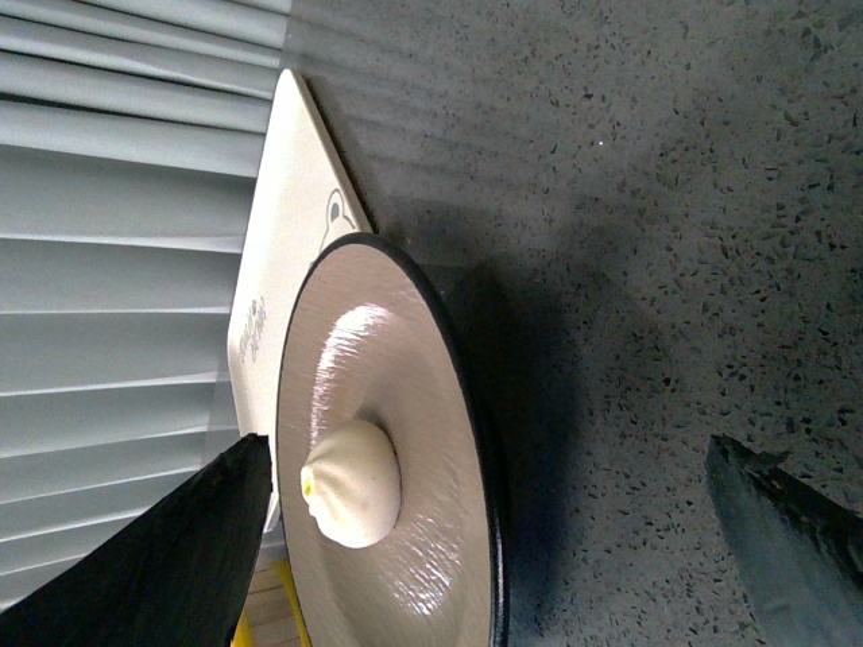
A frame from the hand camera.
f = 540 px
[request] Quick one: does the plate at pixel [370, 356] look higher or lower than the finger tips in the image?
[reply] higher
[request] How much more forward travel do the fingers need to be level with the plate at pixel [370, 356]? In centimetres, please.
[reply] approx. 15.2 cm
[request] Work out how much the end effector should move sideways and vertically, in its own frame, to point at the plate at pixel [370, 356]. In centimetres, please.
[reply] left 4.0 cm / down 7.8 cm
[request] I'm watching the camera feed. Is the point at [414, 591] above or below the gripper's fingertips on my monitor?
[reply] below
